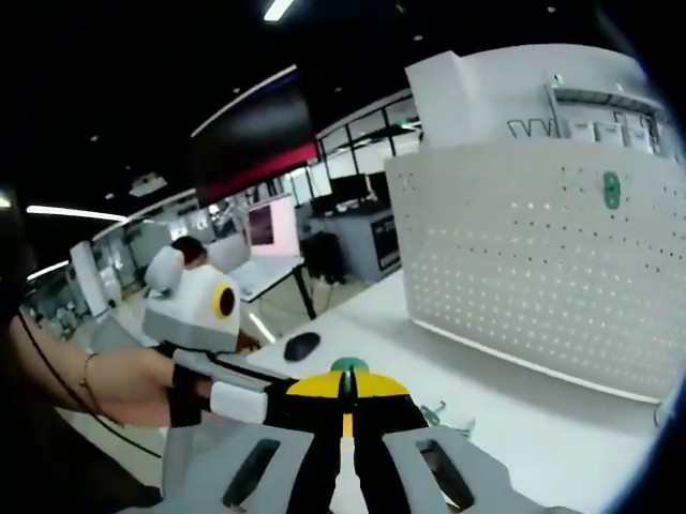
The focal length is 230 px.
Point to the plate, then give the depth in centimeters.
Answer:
(536, 268), 24.4 centimeters

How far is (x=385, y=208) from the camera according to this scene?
2.638 metres

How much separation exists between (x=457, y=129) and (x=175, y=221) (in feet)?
19.113

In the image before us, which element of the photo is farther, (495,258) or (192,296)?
(495,258)

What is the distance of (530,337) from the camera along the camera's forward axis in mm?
277

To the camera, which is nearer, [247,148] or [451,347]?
[451,347]

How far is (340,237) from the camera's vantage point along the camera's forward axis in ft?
8.879

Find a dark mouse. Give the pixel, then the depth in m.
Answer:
(302, 345), 0.499 m

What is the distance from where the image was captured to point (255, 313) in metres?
2.627

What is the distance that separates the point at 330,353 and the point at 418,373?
0.202 metres

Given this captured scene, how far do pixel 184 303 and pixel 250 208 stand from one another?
0.891 metres

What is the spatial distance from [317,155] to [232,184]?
0.357m

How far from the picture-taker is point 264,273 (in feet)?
2.526

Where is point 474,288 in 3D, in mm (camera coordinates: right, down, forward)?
(222, 40, 352)

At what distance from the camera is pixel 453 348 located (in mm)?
402

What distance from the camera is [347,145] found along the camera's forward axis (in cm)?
435.8

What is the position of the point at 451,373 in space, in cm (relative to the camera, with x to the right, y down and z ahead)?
(18.9, 19.5, 34.7)

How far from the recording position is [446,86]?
1.841 m

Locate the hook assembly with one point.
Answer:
(348,366)

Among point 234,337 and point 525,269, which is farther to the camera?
point 525,269
